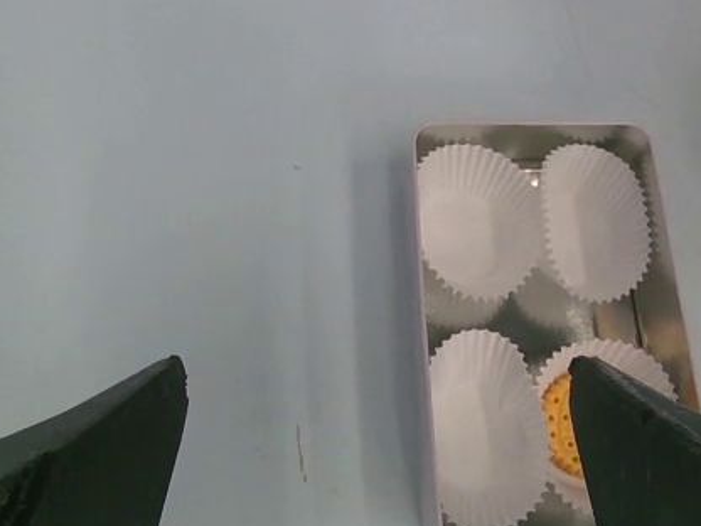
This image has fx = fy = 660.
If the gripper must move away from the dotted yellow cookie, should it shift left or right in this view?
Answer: Left
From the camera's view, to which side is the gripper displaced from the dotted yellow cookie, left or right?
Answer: Left
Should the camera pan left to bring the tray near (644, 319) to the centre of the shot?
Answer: No
